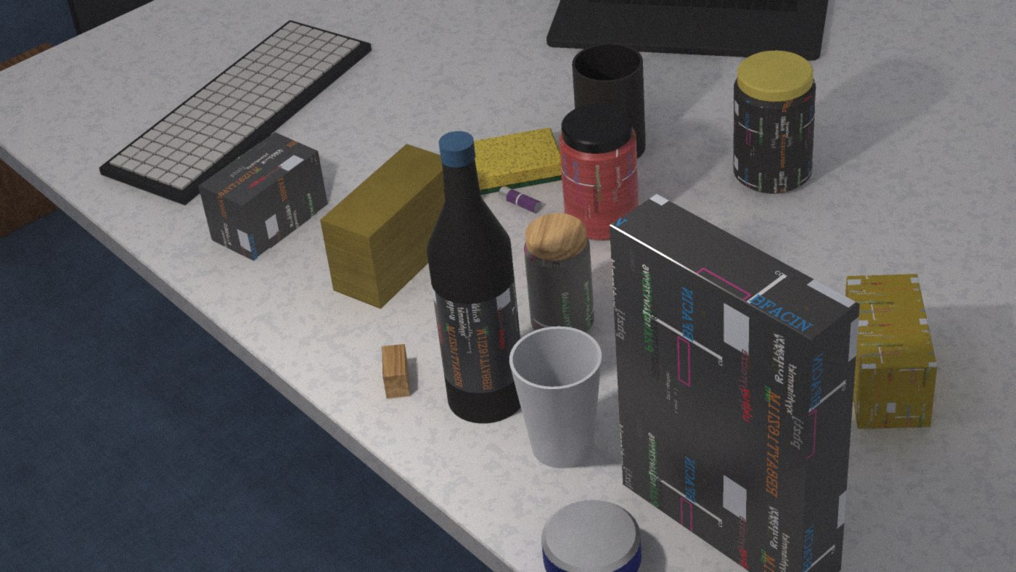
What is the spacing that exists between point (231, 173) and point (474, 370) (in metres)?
0.422

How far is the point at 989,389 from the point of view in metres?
1.602

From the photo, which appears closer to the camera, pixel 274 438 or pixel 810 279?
pixel 810 279

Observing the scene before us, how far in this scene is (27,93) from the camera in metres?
2.134

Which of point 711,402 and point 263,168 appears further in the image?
point 263,168

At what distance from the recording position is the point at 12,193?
116.50 inches

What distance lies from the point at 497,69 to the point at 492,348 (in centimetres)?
62.0

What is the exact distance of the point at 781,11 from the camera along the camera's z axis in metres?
2.119

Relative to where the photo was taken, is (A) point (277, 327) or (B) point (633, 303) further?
(A) point (277, 327)

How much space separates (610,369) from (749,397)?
34.8 centimetres

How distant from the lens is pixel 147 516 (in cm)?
245.0

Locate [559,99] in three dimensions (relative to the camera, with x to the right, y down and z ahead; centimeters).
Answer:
(6.2, -22.2, 203.1)

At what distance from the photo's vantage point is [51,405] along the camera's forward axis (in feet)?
8.684

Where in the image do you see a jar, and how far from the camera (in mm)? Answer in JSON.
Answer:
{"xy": [599, 166], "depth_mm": 1750}

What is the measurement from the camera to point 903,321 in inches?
61.77

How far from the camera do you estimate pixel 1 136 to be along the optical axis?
2063 millimetres

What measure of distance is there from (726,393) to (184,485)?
1330mm

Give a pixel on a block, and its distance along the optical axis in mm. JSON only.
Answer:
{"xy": [395, 371], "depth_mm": 1641}

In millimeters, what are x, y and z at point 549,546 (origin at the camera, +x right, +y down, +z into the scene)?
(35, 221, 1450)
